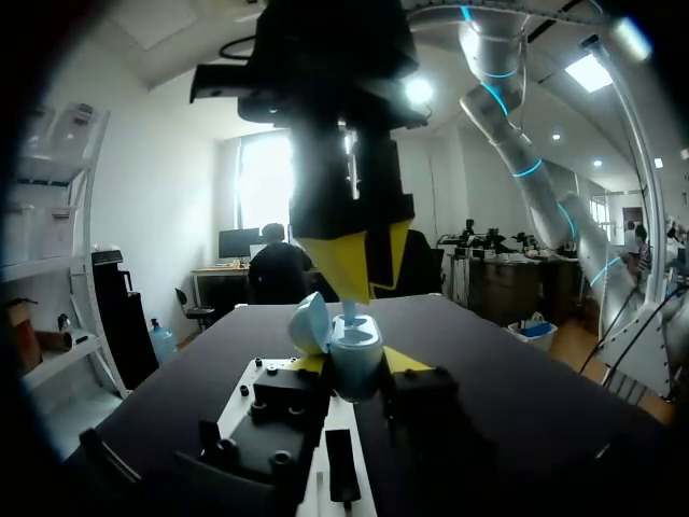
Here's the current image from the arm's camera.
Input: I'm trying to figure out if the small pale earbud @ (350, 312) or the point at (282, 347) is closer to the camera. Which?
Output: The small pale earbud @ (350, 312).
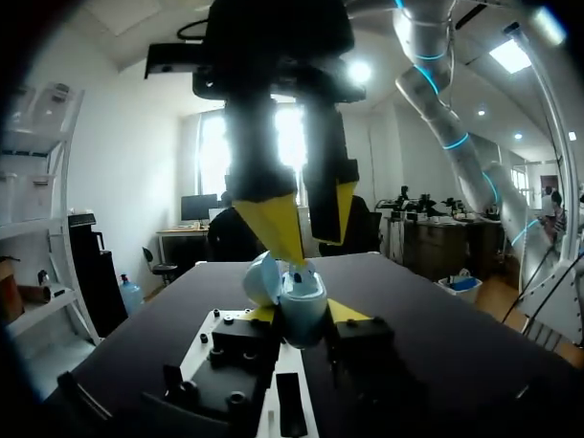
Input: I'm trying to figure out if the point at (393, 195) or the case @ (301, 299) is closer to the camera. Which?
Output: The case @ (301, 299).
